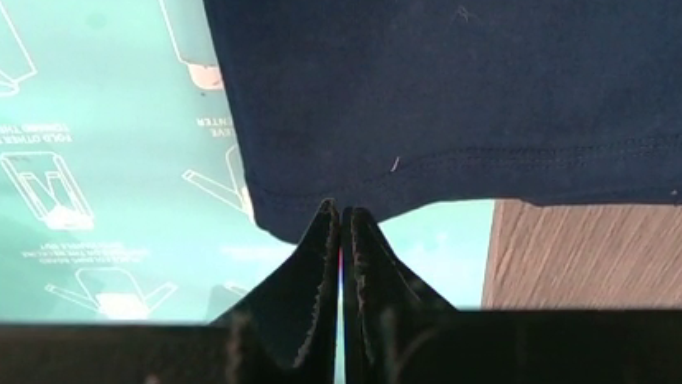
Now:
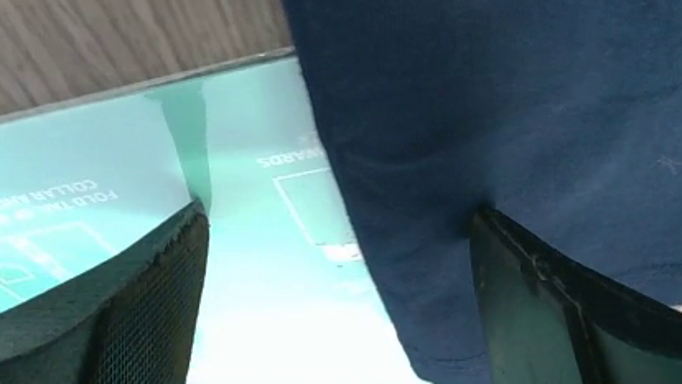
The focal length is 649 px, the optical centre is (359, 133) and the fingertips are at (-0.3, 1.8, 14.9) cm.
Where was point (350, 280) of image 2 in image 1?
[212, 116]
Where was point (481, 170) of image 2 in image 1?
out of view
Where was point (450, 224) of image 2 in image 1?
[287, 36]
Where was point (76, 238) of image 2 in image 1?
out of view
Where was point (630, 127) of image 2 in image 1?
out of view
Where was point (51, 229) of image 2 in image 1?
out of view
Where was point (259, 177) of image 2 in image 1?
out of view
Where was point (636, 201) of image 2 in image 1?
[447, 64]
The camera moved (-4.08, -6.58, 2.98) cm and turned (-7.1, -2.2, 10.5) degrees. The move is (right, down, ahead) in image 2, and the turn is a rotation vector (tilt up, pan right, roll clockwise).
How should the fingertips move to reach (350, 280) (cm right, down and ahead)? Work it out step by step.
Match in image 1: (212, 116)
Lens distortion: small
Corrected for the turn = (212, 116) rotated by (7.1, 2.2, -10.5) degrees = (229, 61)
Parallax in y = 61 − 280 = -219 px
Pixels from centre = 61 − 133 = -72 px
Depth = (focal length × move down − pixels from centre × move ahead) ÷ parallax = (649 × (-6.58) − (-72) × 2.98) ÷ (-219) = (-4270.42 − (-214.56)) ÷ (-219) = -4055.86 ÷ (-219) = 18.5 cm
Right of the camera = (x − centre x) × depth ÷ focal length = (350 − 359) × 18.5 ÷ 649 = -0.3 cm
Down from the camera = (y − centre y) × depth ÷ focal length = (280 − 133) × 18.5 ÷ 649 = 4.2 cm
From the fingertips = (right, down, depth) − fingertips = (-0.3, 4.2, 18.5) − (-0.3, 1.8, 14.9) = (0.0, 2.4, 3.6) cm
Between the fingers? no
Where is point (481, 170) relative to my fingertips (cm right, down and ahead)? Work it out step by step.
Match in image 1: out of view, so can't triangulate
Depth ≈ 13.8 cm
Right of the camera = (x − centre x) × depth ÷ focal length = (481 − 359) × 13.8 ÷ 649 = 2.6 cm
Down from the camera = (y − centre y) × depth ÷ focal length = (170 − 133) × 13.8 ÷ 649 = 0.8 cm
From the fingertips = (right, down, depth) − fingertips = (2.6, 0.8, 13.8) − (-0.3, 1.8, 14.9) = (2.9, -1.0, -1.1) cm
Between the fingers? maybe
